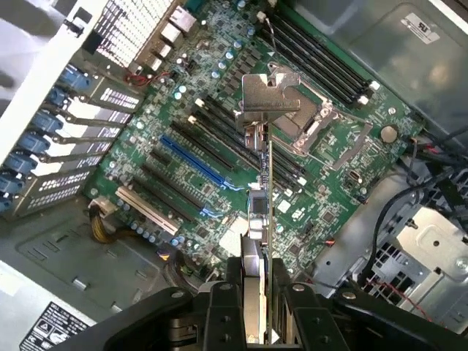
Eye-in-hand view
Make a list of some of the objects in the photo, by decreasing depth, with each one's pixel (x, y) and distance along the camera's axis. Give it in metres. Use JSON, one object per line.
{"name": "black cable", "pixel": [400, 162], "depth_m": 0.354}
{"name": "black cable", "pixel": [446, 159], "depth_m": 0.339}
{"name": "green motherboard", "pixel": [182, 152], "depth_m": 0.335}
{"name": "black cable", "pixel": [441, 141], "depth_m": 0.308}
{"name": "black cable", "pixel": [449, 214], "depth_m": 0.287}
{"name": "black cable", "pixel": [172, 272], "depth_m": 0.285}

